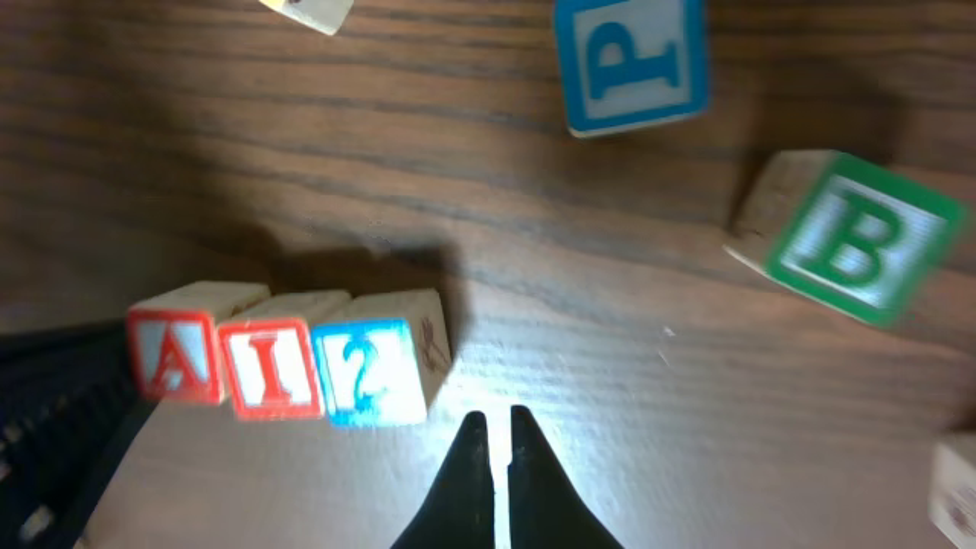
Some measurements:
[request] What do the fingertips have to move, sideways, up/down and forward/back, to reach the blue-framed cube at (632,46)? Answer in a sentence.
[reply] You'd move 32 millimeters to the right, 71 millimeters up and 45 millimeters forward.
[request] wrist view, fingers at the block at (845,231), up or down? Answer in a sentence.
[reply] Shift up.
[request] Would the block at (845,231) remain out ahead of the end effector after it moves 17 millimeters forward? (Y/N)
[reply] Y
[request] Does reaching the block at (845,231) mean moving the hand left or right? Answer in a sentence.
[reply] For the block at (845,231), it's right.
